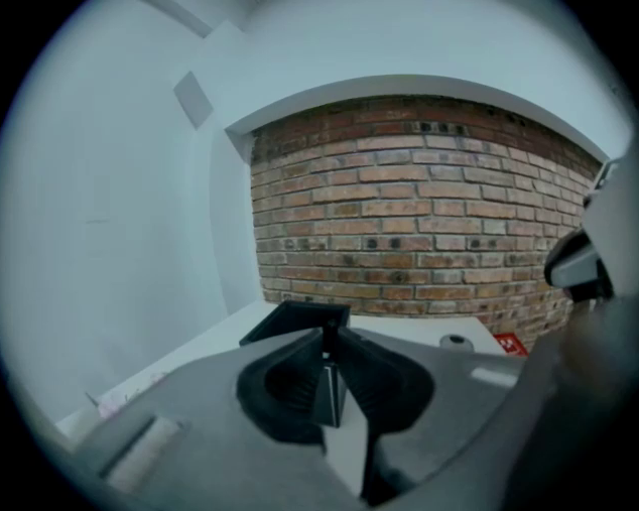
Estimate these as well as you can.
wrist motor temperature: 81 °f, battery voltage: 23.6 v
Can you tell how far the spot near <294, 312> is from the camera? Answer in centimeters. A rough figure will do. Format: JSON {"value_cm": 19}
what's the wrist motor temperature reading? the wrist motor is at 81 °f.
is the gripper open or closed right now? the gripper looks closed, with its black fingers meeting in the middle.
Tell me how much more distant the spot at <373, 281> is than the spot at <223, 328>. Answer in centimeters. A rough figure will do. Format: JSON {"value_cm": 21}
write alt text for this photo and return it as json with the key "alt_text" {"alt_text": "fisheye view past a gripper toward a white surface, with a brick wall and white walls behind it"}
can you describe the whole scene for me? it's a fisheye view looking past a grey gripper with black fingers toward a white surface. a few things sit on it, including a black object just beyond the fingers, a small grey round item and something red off to the right. behind that is a brick wall framed by plain white walls.
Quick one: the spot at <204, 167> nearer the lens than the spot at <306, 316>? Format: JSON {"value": false}
